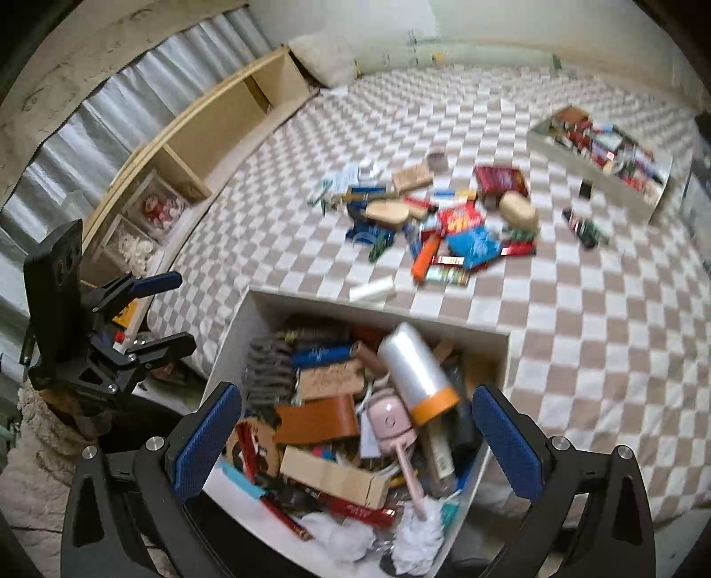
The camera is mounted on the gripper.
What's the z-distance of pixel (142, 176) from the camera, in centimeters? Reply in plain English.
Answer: The camera depth at pixel (142, 176) is 56.0 centimetres.
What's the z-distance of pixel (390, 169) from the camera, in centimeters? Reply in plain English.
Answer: The camera depth at pixel (390, 169) is 55.6 centimetres.
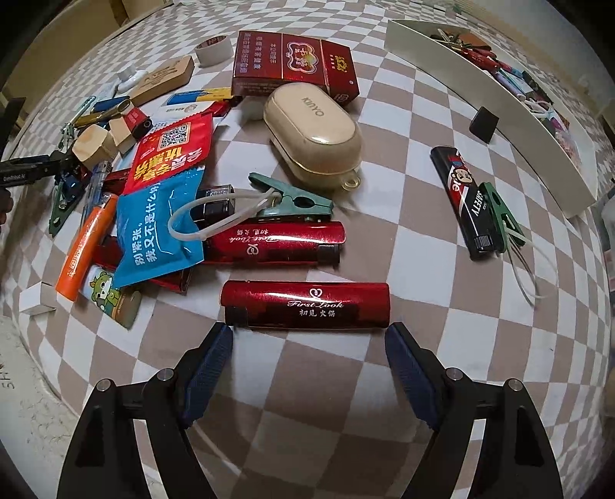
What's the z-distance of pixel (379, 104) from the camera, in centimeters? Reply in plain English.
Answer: The camera depth at pixel (379, 104) is 15.7 centimetres.
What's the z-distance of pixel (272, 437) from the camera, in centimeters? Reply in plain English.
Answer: The camera depth at pixel (272, 437) is 9.2 centimetres.
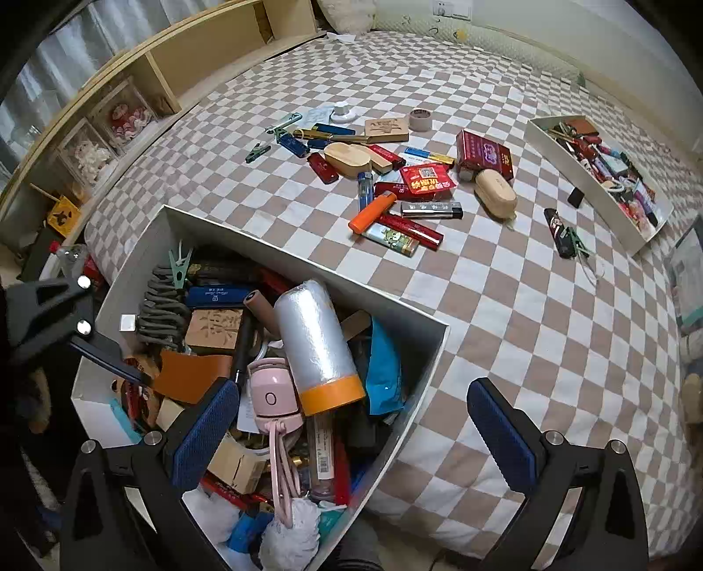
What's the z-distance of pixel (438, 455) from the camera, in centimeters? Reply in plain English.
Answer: The camera depth at pixel (438, 455) is 21.3 centimetres.
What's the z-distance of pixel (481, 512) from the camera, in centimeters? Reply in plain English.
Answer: The camera depth at pixel (481, 512) is 18.1 centimetres.
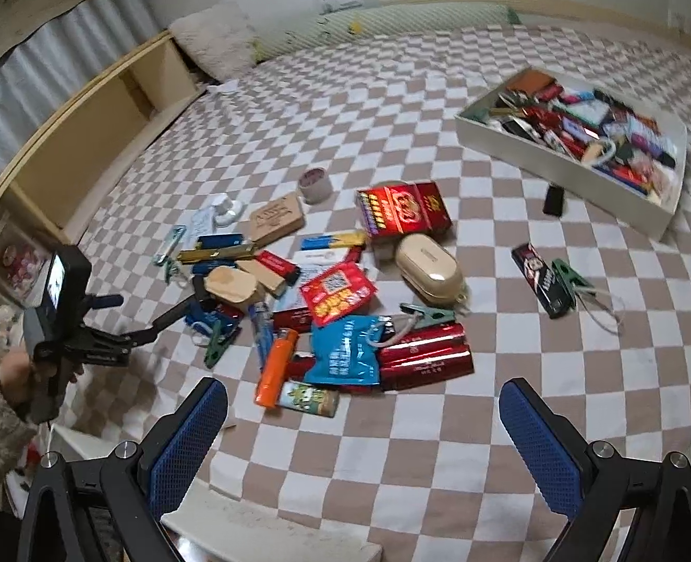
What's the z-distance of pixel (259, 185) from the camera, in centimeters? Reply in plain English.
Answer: The camera depth at pixel (259, 185) is 50.6 centimetres.
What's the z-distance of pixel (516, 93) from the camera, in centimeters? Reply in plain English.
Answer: The camera depth at pixel (516, 93) is 39.9 centimetres.
